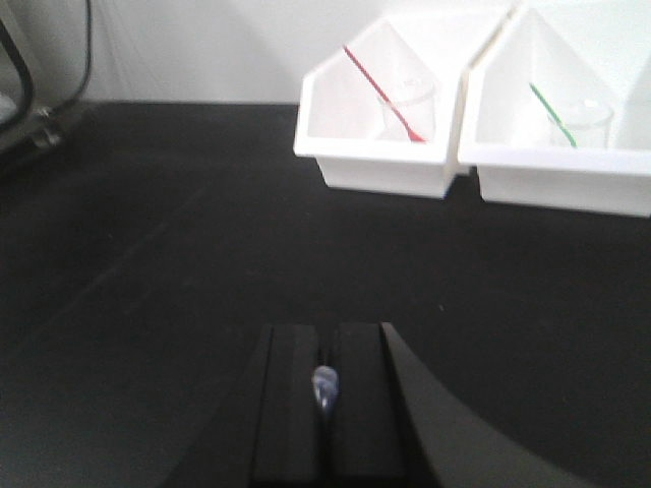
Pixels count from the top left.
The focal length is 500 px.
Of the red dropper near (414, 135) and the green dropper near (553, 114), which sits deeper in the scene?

red dropper

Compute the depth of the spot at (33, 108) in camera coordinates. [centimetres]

77.4

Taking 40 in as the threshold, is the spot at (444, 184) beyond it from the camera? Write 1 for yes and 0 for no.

0

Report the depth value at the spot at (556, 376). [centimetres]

30.1

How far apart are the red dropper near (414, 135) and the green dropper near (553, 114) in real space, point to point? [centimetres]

14.3

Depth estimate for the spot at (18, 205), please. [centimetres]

63.8

